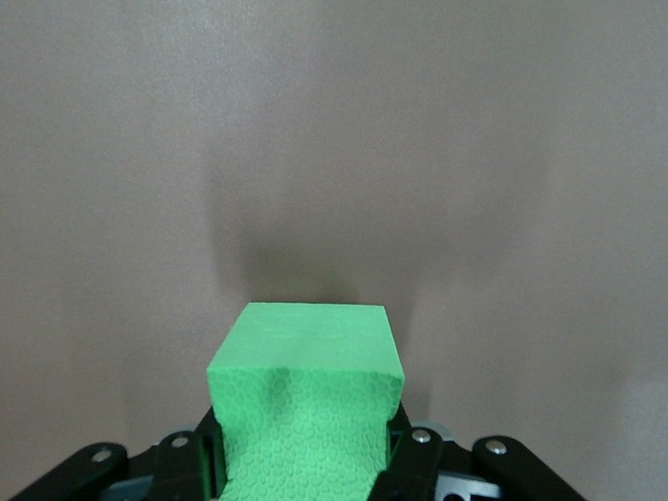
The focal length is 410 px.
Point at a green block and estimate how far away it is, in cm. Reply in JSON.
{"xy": [307, 376], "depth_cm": 11.9}
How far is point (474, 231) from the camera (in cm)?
18.0
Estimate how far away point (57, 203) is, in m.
0.169
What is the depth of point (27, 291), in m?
0.176
